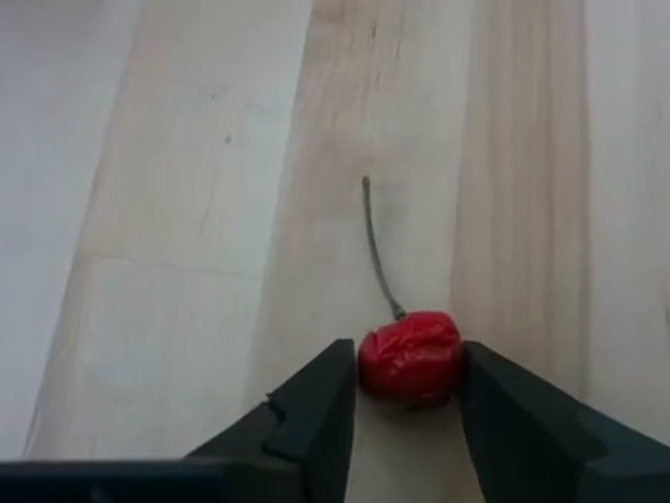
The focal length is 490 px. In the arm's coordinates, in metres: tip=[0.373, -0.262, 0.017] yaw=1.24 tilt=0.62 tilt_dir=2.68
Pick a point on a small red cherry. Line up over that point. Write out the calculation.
Small red cherry: pixel (407, 359)
Spot straight below the gripper: (407, 360)
Offset right in the picture: about -0.002 m
Offset up in the picture: about -0.001 m
Picture right, in the arm's axes = (cos(yaw), sin(yaw)) = (cos(1.24), sin(1.24)) = (0.325, 0.946)
Picture up, in the arm's axes = (-sin(yaw), cos(yaw)) = (-0.946, 0.325)
Move = offset right * picture right + offset up * picture up = -0.002 * (0.325, 0.946) + (-0.001) * (-0.946, 0.325) = (0.000, -0.002) m
Target = tip + move = (0.373, -0.262) + (0.000, -0.002) = (0.373, -0.264) m
Length of the move = sqrt(0.000^2 + (-0.002)^2) = 0.002 m
Lined up before moving (within 0.02 m)? 0.002 < 0.02, so yes
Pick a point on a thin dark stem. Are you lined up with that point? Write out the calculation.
Thin dark stem: pixel (378, 258)
Spot straight below the gripper: (407, 360)
Offset right in the picture: about -0.006 m
Offset up in the picture: about 0.024 m
Picture right, in the arm's axes = (cos(yaw), sin(yaw)) = (cos(1.24), sin(1.24)) = (0.325, 0.946)
Picture up, in the arm's axes = (-sin(yaw), cos(yaw)) = (-0.946, 0.325)
Move = offset right * picture right + offset up * picture up = -0.006 * (0.325, 0.946) + 0.024 * (-0.946, 0.325) = (-0.025, 0.002) m
Target = tip + move = (0.373, -0.262) + (-0.025, 0.002) = (0.348, -0.260) m
Length of the move = sqrt((-0.025)^2 + 0.002^2) = 0.025 m
Lined up (within 0.02 m)? 0.025 >= 0.02, so no
